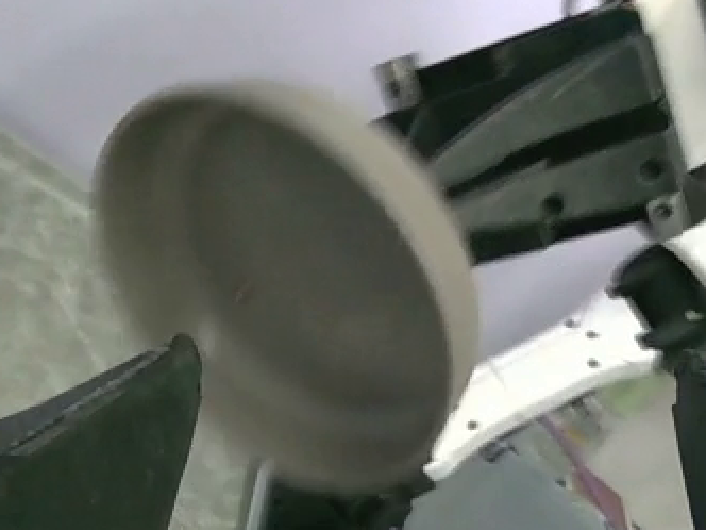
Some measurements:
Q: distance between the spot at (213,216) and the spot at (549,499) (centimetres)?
About 90.1 cm.
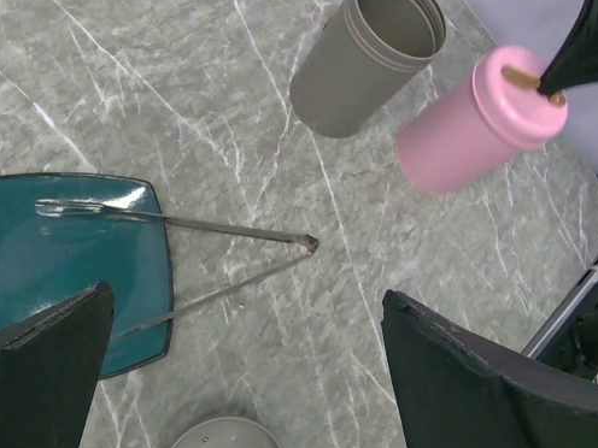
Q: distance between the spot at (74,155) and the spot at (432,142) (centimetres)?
About 38.7 cm.
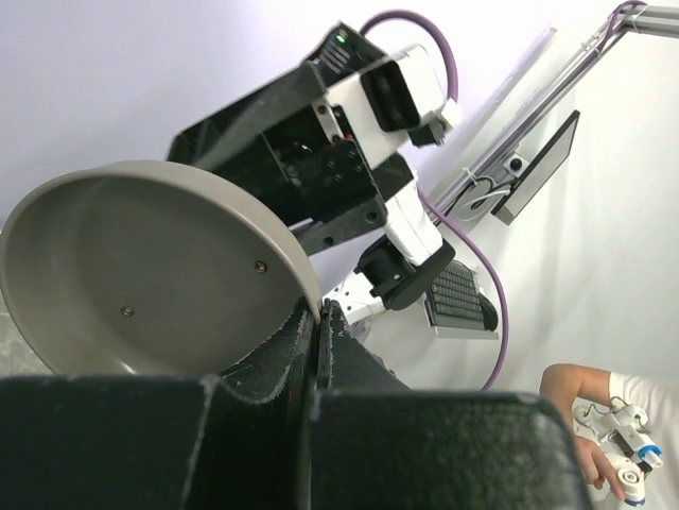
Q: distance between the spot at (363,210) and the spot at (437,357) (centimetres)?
About 103.8 cm.
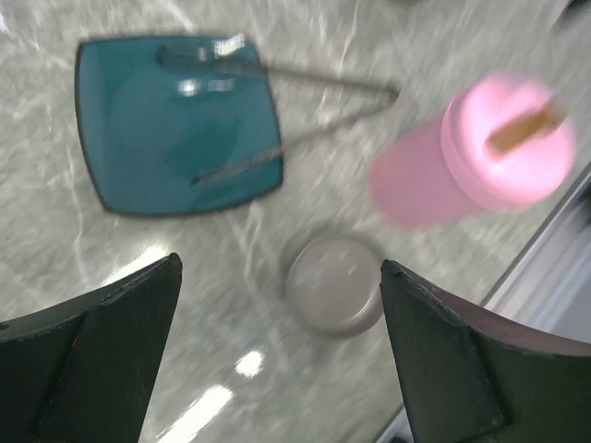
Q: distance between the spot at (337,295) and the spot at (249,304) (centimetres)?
About 9.3 cm.
